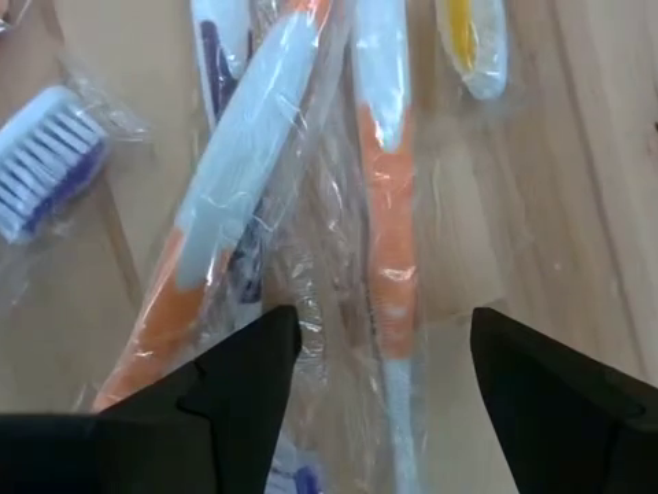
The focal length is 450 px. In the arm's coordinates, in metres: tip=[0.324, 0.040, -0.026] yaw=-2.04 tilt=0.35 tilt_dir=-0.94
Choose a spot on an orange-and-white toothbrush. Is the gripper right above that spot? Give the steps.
Orange-and-white toothbrush: at (237, 162)
Where the gripper would land: (383, 325)
Error right in the picture ≈ -0.033 m
Error up in the picture ≈ 0.035 m
Picture right, in the arm's axes = (cos(yaw), sin(yaw)) = (cos(-2.04), sin(-2.04)) = (-0.452, -0.892)
Picture up, in the arm's axes = (-sin(yaw), cos(yaw)) = (0.892, -0.452)
Move = error right × picture right + error up × picture up = -0.033 × (-0.452, -0.892) + 0.035 × (0.892, -0.452) = (0.046, 0.014) m
New position = tip + move = (0.324, 0.040) + (0.046, 0.014) = (0.370, 0.054) m
Length of the move = √(0.046² + 0.014²) = 0.048 m
Lined up (within 0.02 m)? 0.048 ≥ 0.02, so no
